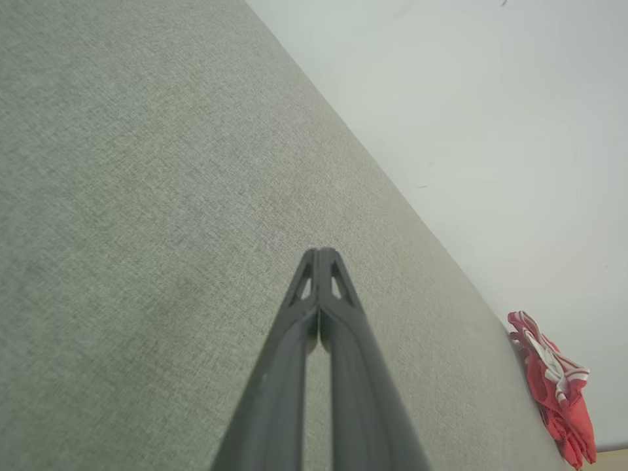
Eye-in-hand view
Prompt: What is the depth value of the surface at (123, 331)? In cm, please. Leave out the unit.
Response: 13.1

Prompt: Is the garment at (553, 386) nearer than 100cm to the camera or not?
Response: yes

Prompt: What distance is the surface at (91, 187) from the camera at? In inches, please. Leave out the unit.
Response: 5.7

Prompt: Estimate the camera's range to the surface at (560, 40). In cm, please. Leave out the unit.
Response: 47.1

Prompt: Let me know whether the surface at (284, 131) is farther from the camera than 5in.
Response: yes

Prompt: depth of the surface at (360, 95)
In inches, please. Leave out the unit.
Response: 22.4

